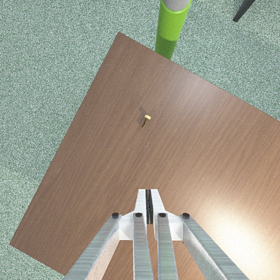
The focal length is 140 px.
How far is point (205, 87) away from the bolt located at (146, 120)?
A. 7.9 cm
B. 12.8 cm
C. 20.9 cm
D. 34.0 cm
C. 20.9 cm
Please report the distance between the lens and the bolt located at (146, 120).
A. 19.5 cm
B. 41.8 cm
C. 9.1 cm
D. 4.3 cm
B. 41.8 cm
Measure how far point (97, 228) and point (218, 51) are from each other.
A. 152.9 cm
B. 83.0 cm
A. 152.9 cm
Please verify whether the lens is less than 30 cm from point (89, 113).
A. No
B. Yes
A. No
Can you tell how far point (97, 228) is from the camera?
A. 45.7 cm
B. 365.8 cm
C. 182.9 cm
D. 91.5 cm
A. 45.7 cm
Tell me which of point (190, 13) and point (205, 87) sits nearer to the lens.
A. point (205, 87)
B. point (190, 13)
A. point (205, 87)
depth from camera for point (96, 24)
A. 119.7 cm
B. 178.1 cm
A. 119.7 cm
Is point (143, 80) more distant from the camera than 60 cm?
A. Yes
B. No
B. No
